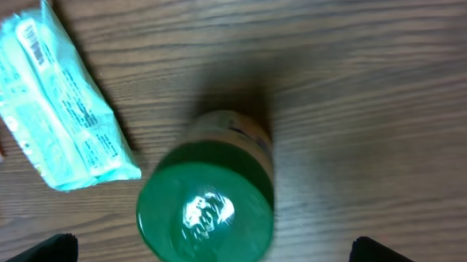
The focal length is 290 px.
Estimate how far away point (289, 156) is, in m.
0.20
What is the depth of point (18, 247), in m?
0.28
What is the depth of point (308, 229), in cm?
22.0
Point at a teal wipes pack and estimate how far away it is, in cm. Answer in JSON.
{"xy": [26, 66], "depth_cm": 18.4}
